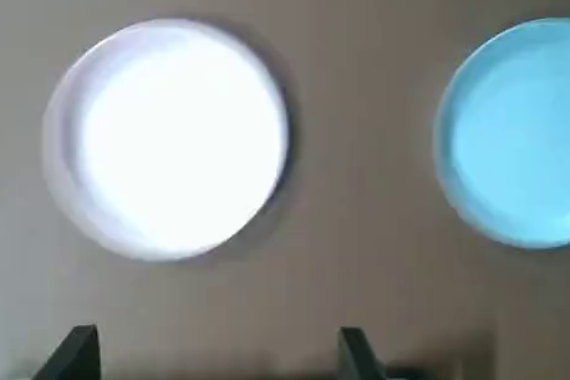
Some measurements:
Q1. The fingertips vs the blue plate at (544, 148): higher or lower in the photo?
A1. Lower

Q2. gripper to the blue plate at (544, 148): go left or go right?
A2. Right

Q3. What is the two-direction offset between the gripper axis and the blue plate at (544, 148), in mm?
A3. 264 mm to the right, then 42 mm up

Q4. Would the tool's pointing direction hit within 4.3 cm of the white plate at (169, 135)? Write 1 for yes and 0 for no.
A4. 0

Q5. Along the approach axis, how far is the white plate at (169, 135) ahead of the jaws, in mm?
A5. 255 mm

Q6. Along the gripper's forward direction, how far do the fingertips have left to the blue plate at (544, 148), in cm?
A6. 26.5 cm

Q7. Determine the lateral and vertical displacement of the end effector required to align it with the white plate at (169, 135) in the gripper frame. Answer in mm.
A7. 58 mm to the left, then 54 mm up

